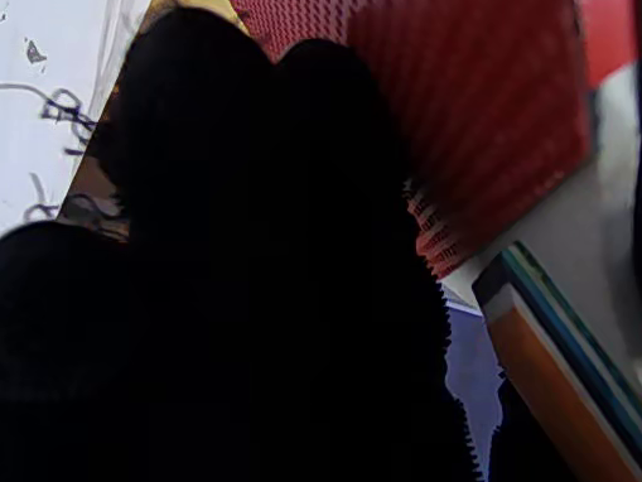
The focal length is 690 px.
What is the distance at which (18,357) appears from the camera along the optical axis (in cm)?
7.3

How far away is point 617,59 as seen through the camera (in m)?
0.065

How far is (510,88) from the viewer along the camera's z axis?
7.5cm

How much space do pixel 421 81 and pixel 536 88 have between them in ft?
0.073

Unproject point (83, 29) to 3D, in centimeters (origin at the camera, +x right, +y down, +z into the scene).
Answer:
(-14.5, -13.3, 44.6)

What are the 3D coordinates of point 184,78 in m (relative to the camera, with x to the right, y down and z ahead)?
(-0.016, -0.020, 0.085)

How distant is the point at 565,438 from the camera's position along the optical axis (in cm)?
8.9

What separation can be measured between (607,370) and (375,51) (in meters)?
0.054

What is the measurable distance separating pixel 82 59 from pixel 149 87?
0.407m

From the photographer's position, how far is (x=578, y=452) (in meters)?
0.088

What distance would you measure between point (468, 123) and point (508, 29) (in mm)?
16

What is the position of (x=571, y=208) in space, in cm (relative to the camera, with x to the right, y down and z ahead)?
(2.9, -0.4, 7.7)

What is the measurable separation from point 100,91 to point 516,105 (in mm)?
467

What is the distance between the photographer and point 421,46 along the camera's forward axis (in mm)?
87

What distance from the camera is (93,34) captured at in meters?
0.464

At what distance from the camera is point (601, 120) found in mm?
68

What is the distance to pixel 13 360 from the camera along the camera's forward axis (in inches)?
2.86
